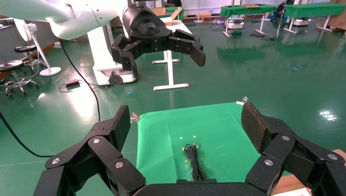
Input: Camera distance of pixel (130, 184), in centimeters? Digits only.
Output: 7.2
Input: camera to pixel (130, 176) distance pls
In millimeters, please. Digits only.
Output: 75
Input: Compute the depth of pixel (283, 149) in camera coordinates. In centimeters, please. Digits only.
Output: 8.9
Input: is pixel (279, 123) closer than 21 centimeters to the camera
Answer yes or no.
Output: yes
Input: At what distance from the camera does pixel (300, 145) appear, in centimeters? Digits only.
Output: 9.6
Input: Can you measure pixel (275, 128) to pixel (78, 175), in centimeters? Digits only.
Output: 11.6
